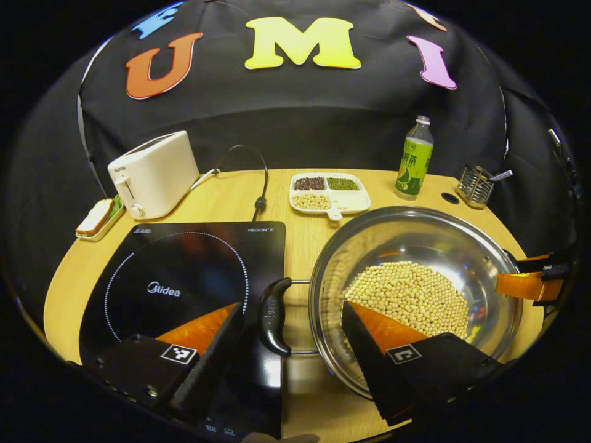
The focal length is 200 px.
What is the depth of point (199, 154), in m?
0.533
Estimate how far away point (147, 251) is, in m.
0.207
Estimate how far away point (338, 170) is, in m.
0.497
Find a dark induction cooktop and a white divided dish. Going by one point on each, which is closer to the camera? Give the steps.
Dark induction cooktop: at (185, 268), depth ≈ 19.1 cm
White divided dish: at (349, 202), depth ≈ 35.5 cm
Depths: 19.1 < 35.5
Answer: dark induction cooktop
